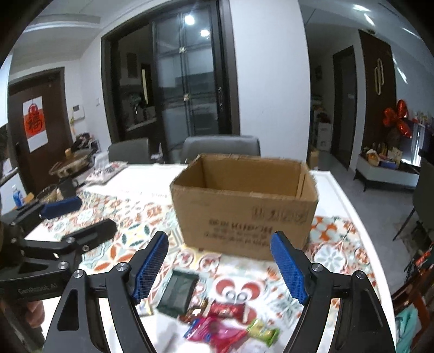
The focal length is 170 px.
Input: How much is the distance from the red wrapper near (230, 311) to the dark green packet near (179, 292)?
[A] 133 millimetres
[B] 264 millimetres
[C] 94 millimetres
[D] 187 millimetres
Output: C
Input: Range to the red wrapper near (230, 311)?
[A] 691 millimetres
[B] 368 millimetres
[C] 1295 millimetres
[D] 196 millimetres
Output: D
Input: How far from point (312, 267) is point (223, 65)?
[A] 1537 millimetres
[B] 2414 millimetres
Output: A
Input: From the camera, how far is the dark green packet near (179, 292)?
[A] 442 millimetres
[B] 237 millimetres
Output: B
Input: What's nearer the camera in this picture, point (258, 310) or point (333, 183)?
[A] point (258, 310)
[B] point (333, 183)
Output: A
Input: Find the distance between point (282, 323) and point (333, 183).
[A] 1055 millimetres
[B] 519 millimetres
Output: B
